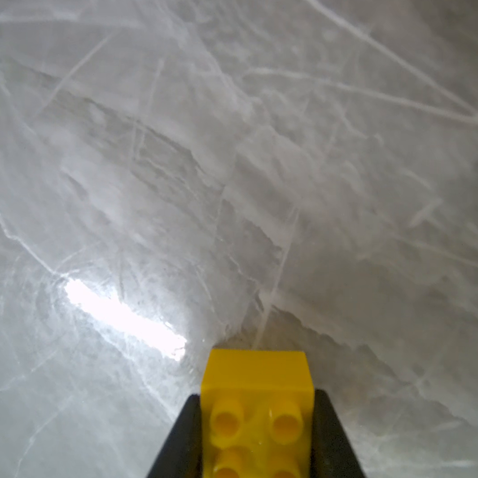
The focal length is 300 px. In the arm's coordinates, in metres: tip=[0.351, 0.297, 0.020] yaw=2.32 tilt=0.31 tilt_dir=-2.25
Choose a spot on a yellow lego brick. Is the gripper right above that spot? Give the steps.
Yellow lego brick: pixel (256, 386)
Where the gripper would land: (242, 413)
Error right in the image ≈ 0.004 m
Error up in the image ≈ 0.016 m
Image right, in the arm's axes = (cos(yaw), sin(yaw)) = (cos(2.32), sin(2.32)) = (-0.681, 0.732)
Image up, in the arm's axes = (-sin(yaw), cos(yaw)) = (-0.732, -0.681)
Move = error right × image right + error up × image up = 0.004 × (-0.681, 0.732) + 0.016 × (-0.732, -0.681) = (-0.014, -0.008) m
Goal = tip + move = (0.351, 0.297) + (-0.014, -0.008) = (0.337, 0.289) m
Distance to move = √((-0.014)² + (-0.008)²) = 0.016 m
Lined up (within 0.02 m)? 0.016 < 0.02, so yes
